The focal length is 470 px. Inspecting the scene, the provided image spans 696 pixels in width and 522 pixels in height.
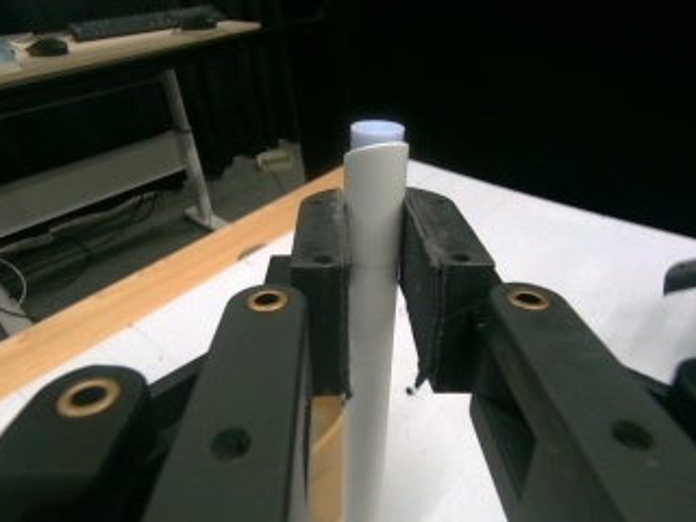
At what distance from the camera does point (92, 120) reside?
1.524m

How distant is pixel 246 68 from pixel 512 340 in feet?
7.662

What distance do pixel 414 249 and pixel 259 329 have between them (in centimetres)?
3.9

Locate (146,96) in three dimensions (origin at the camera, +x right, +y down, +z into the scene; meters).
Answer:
(-0.697, -0.569, 1.630)

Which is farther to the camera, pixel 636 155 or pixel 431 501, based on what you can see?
pixel 636 155

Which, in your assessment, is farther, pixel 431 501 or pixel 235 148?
pixel 235 148

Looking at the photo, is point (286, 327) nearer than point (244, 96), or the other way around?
point (286, 327)

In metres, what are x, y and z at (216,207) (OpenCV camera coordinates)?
(-0.575, -0.233, 2.066)

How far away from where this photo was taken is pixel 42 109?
139.8 centimetres

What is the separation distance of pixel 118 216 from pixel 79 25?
90.0cm

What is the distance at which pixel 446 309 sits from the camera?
82 mm

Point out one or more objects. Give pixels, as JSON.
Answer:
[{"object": "slim white tube", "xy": [373, 316]}]

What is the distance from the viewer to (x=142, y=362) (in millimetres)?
364

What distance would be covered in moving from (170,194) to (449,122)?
1551mm

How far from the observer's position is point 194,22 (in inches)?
52.11

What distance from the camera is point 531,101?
84.3 cm

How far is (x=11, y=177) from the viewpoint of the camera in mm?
1408

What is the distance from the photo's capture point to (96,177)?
63.07 inches
